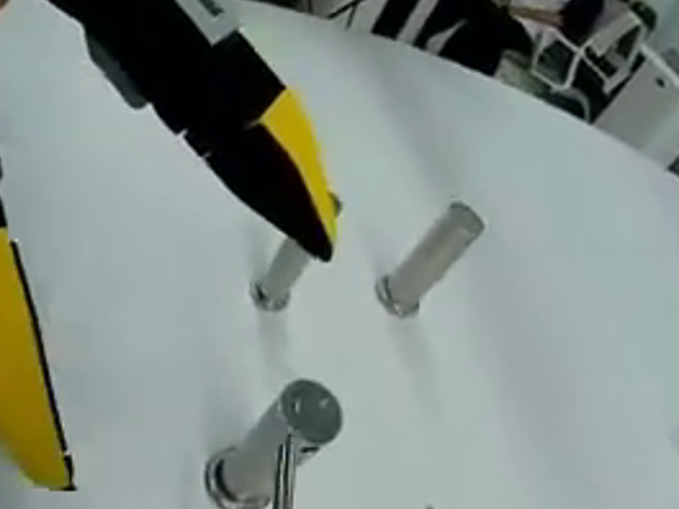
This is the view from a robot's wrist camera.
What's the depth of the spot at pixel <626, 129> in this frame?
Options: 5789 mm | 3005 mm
3005 mm

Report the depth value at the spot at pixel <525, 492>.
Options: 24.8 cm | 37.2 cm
24.8 cm

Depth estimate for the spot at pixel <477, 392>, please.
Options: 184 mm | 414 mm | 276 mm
276 mm

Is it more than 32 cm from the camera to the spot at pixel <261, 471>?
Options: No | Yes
No

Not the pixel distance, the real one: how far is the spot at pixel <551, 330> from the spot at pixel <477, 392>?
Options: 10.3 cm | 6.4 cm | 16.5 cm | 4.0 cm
10.3 cm

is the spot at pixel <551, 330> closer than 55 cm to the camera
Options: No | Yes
Yes

